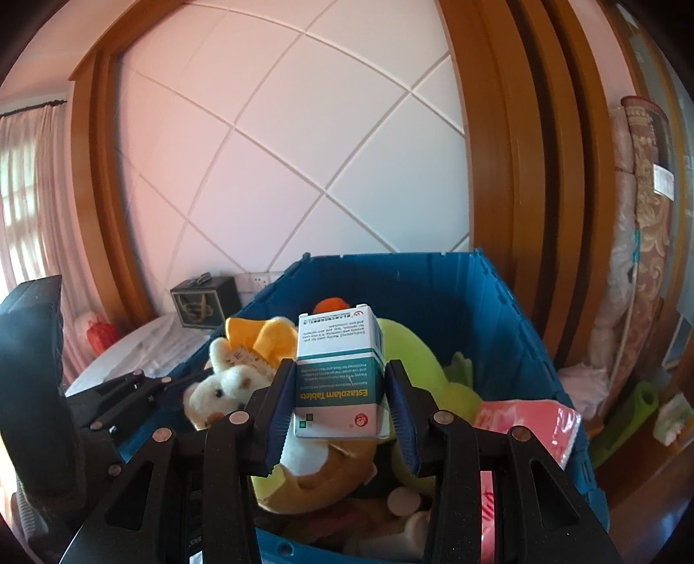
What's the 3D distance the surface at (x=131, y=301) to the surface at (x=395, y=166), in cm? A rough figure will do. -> 133 cm
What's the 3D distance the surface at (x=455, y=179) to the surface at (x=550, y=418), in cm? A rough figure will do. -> 73 cm
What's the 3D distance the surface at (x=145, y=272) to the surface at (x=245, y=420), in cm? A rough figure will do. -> 140 cm
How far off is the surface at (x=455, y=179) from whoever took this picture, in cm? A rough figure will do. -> 68 cm
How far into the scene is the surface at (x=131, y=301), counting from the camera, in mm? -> 1049 mm
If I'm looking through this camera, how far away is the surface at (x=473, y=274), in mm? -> 492 mm
